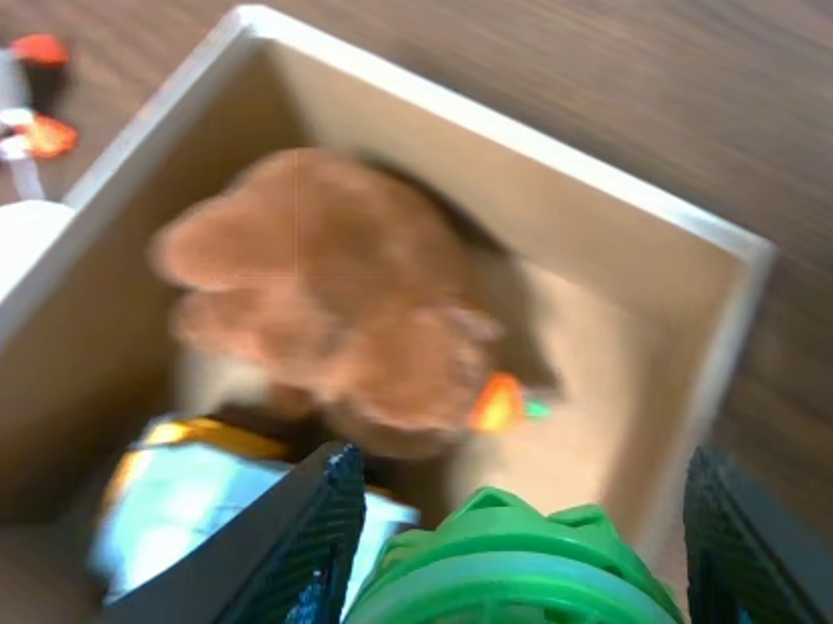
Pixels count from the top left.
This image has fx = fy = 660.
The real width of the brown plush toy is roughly 11.3 centimetres.
